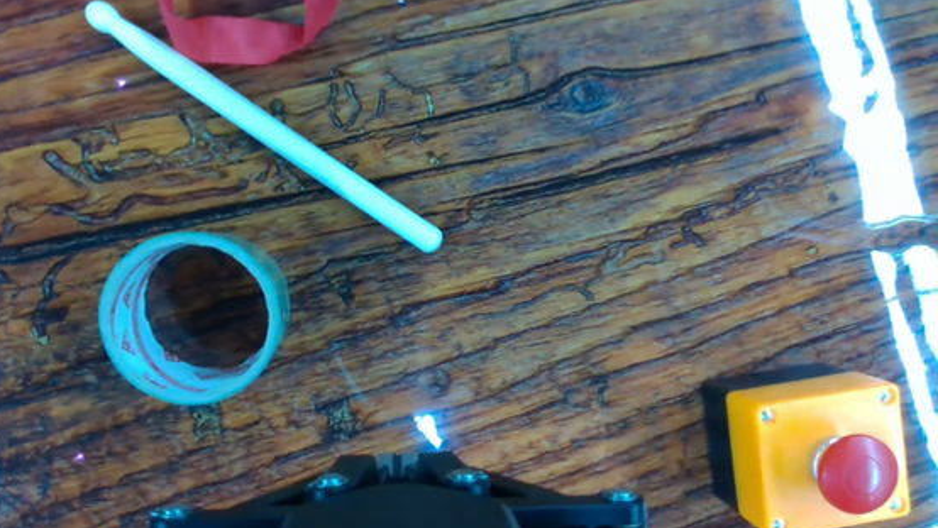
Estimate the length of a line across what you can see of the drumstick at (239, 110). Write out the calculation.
Actual size: about 23.2 cm
Edge pixels: (86, 6), (439, 246)
Size in the image = sqrt((439 - 86)^2 + (246 - 6)^2) = 427 px
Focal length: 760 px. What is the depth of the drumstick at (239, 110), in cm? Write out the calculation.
Distance from the camera = focal length * actual size / size in the image = 760 * 23.2 / 427 = 41.3 cm
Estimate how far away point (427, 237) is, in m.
0.434
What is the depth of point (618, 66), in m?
0.443
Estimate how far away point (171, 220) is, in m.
0.434
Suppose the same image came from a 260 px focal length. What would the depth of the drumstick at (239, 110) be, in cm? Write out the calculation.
Distance from the camera = focal length * actual size / size in the image = 260 * 23.2 / 427 = 14.1 cm
